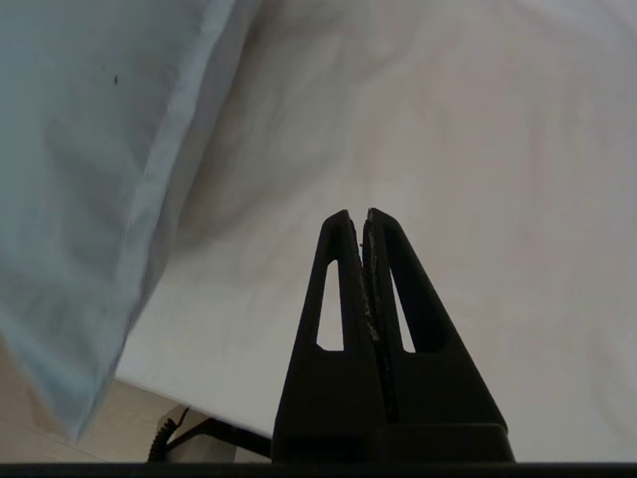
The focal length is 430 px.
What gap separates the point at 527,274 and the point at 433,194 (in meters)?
0.07

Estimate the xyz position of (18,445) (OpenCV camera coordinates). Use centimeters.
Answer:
(-94.0, 64.9, 135.1)

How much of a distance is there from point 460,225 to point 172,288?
0.20 meters

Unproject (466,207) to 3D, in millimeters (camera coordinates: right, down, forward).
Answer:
(85, -18, 243)

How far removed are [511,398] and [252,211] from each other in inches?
7.62

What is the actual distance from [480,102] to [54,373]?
26.3cm

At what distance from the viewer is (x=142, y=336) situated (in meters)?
0.32

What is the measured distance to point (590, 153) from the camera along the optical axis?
0.22m

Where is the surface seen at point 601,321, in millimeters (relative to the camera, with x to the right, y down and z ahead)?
(151, 44, 220)

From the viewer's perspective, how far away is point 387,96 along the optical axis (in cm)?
26.0

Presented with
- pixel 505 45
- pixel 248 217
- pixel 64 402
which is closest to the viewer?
pixel 64 402

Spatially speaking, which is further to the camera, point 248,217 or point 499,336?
point 248,217

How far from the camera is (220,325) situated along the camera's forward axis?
0.964ft

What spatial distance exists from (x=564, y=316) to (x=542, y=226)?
0.05 metres

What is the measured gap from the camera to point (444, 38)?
25.1 cm

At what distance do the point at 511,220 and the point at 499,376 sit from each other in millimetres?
89

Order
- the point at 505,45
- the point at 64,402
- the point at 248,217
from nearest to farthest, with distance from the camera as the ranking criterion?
the point at 64,402 < the point at 505,45 < the point at 248,217

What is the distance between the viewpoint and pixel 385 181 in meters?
0.26

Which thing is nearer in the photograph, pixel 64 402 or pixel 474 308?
pixel 64 402

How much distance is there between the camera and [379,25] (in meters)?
0.26

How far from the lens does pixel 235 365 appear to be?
293 millimetres

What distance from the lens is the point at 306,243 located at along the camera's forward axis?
273 millimetres

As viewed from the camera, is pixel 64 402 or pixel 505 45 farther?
pixel 505 45
